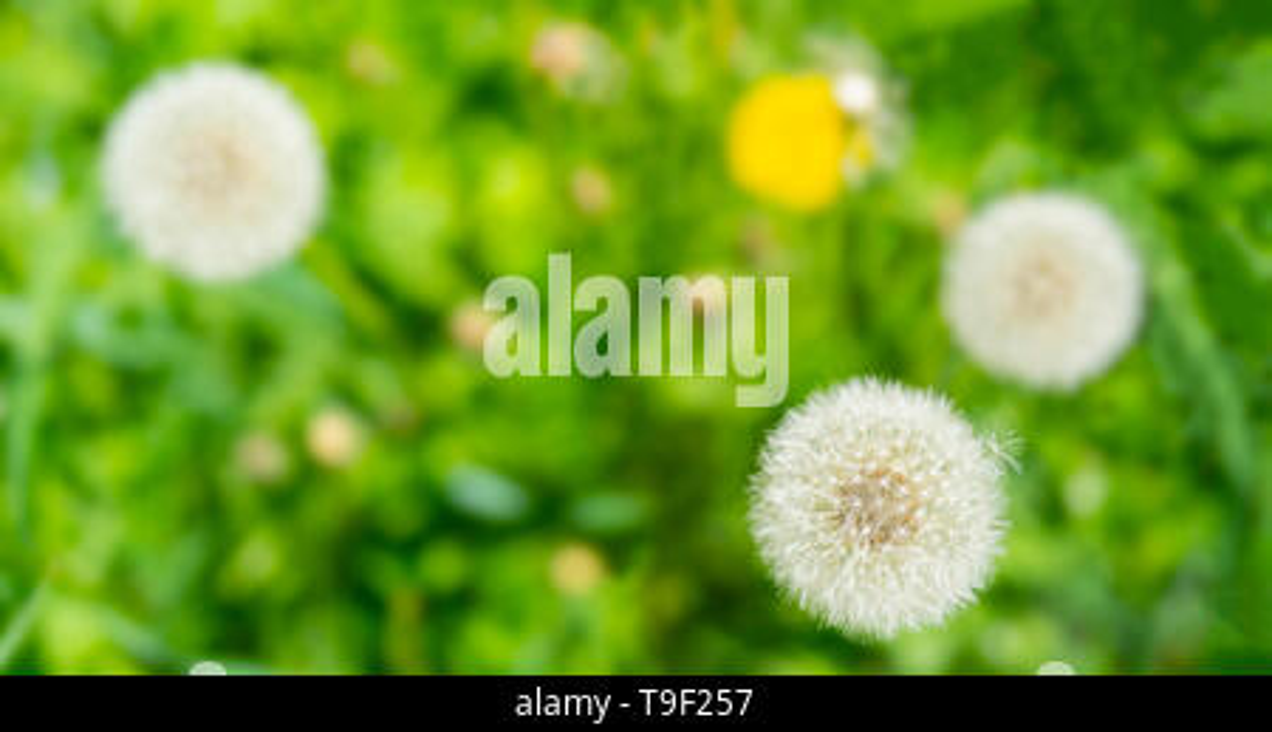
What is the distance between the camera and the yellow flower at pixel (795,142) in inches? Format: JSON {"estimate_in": 19.4}
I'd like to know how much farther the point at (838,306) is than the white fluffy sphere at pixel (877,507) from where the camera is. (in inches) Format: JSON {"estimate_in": 6.0}
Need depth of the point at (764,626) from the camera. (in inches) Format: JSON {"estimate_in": 19.8}
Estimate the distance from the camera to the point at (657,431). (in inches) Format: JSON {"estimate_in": 20.1}
